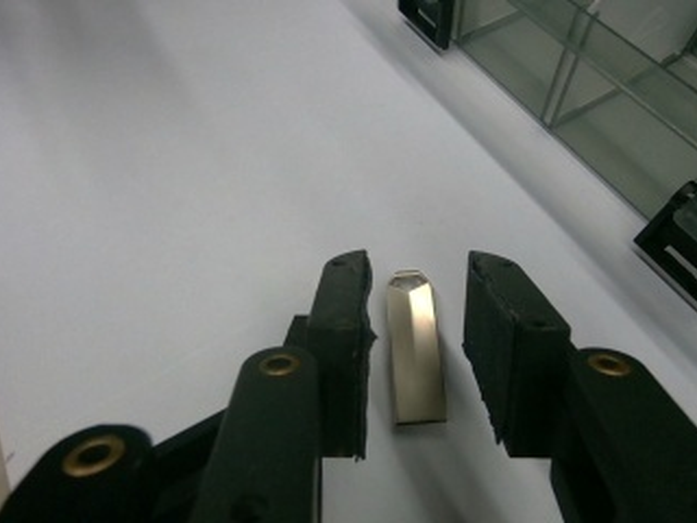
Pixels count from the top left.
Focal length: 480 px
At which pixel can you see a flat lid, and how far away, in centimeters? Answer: I can't spot any flat lid.
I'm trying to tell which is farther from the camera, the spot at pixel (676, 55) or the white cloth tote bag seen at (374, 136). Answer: No white cloth tote bag in view, so I can't say.
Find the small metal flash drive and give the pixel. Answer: (417, 347)
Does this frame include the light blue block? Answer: no
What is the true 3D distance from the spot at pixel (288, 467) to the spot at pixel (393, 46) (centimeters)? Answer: 15.9 centimetres
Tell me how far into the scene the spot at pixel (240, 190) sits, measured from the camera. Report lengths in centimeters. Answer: 14.7 centimetres
